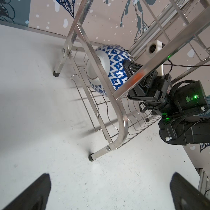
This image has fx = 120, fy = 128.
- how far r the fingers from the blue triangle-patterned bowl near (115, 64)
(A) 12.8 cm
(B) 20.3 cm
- (B)
